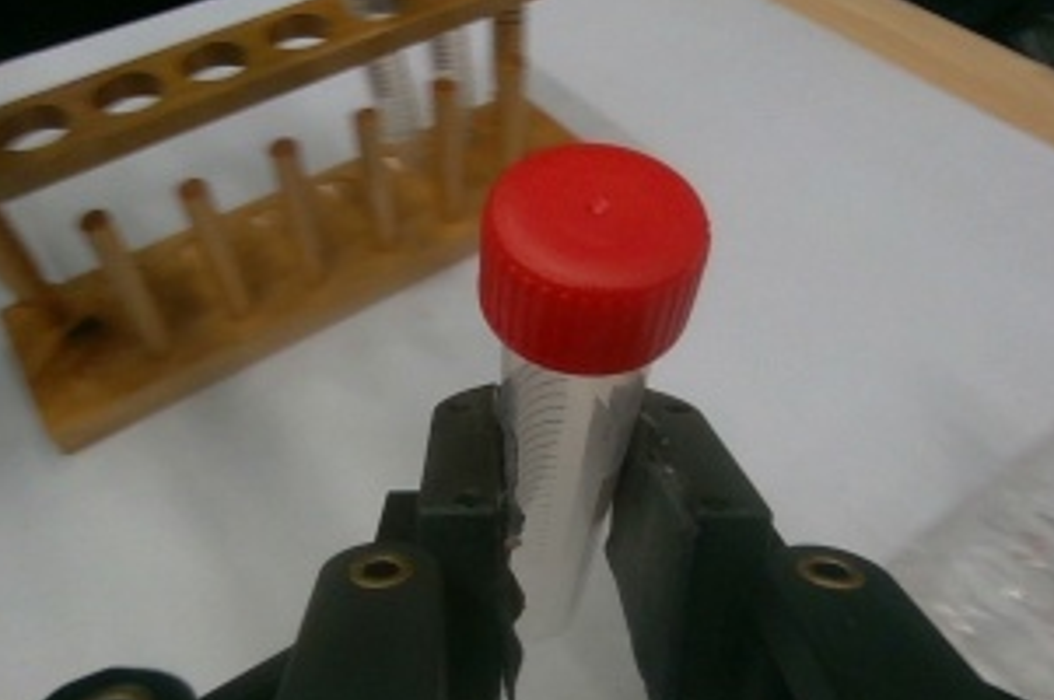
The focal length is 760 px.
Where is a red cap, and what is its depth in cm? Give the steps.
Position in the image: (593, 218)
Opposite edges: (595, 145), (595, 372)
Apparent size = 372 - 145 = 227 px
Real size ~ 1.8 cm
Distance = focal length * real size / apparent size = 760 * 1.8 / 227 = 6.0 cm
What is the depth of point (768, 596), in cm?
7.0
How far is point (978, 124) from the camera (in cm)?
35.6
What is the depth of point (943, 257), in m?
0.31
